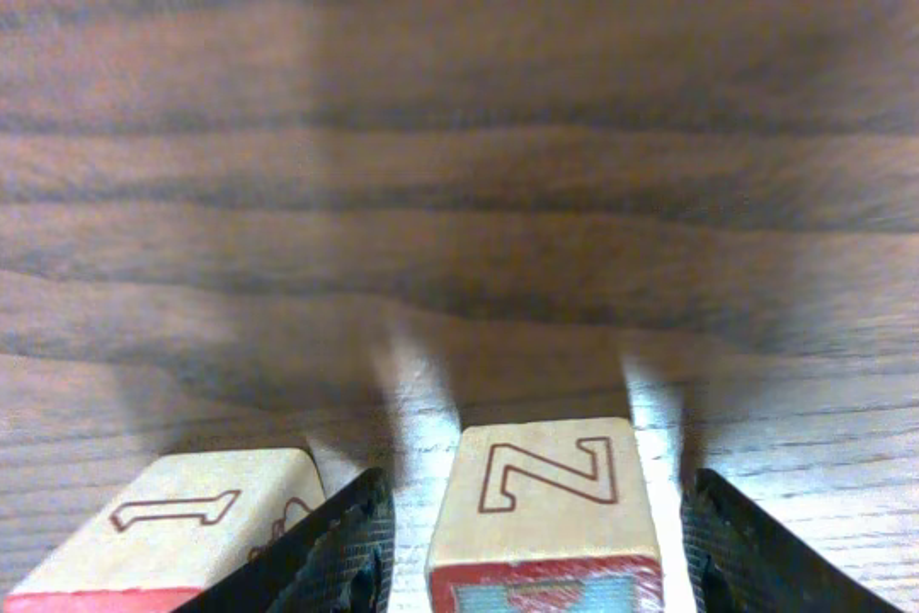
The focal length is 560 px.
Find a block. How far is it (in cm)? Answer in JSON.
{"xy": [543, 537], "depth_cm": 6.9}
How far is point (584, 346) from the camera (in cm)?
8.8
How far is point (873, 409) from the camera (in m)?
0.091
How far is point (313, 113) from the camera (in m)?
0.077
